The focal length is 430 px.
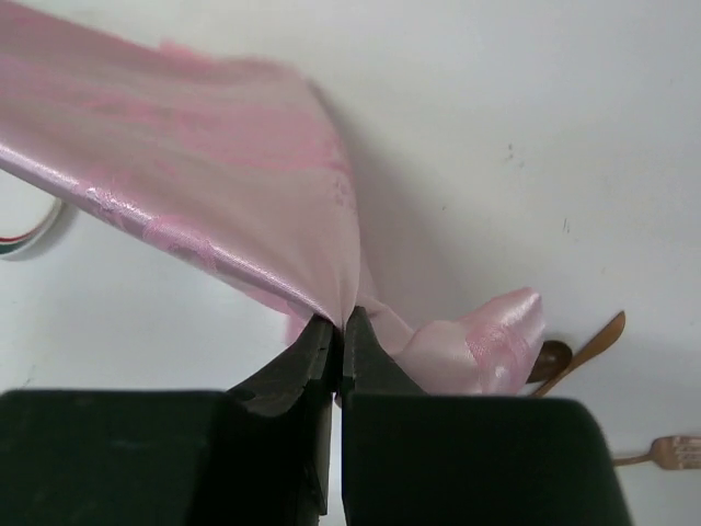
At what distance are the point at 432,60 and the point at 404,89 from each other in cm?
4.2

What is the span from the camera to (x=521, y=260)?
410 mm

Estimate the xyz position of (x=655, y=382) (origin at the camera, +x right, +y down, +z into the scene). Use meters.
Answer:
(0.260, 0.108, 0.374)

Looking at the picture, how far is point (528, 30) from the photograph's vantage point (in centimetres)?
43.7

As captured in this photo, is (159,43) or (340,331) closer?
(340,331)

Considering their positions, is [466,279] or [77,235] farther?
[77,235]

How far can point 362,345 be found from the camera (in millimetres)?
104

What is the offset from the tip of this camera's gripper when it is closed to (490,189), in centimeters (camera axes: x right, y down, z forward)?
(13.3, -8.8, 27.2)

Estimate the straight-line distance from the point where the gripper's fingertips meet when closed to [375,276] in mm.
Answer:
293

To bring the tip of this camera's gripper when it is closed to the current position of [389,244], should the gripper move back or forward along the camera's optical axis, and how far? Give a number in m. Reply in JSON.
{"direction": "forward", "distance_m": 0.287}

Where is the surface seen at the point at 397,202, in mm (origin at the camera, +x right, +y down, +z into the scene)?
(37, -58, 438)

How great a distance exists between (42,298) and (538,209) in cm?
59.6

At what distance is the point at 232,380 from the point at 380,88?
350 mm

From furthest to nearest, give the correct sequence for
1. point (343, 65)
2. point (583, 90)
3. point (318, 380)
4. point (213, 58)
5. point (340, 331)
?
point (213, 58) → point (343, 65) → point (583, 90) → point (340, 331) → point (318, 380)

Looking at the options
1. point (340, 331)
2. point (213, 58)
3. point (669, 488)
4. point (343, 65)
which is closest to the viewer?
point (340, 331)

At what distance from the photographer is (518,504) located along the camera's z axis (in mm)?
28

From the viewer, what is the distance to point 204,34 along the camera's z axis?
528mm

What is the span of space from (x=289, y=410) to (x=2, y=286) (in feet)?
2.201

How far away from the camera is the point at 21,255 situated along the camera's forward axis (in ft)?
1.818

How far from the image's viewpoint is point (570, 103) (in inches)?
16.51

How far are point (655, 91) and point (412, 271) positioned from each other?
287mm

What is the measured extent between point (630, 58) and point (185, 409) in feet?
1.680

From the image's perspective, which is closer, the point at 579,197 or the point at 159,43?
the point at 579,197

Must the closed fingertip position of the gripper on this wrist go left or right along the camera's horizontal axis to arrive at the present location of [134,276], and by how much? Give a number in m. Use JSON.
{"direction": "left", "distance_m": 0.259}

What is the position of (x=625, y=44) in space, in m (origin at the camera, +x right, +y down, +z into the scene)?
(0.259, -0.210, 0.415)

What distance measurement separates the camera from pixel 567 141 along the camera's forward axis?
0.415m

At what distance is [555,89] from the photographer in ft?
1.391
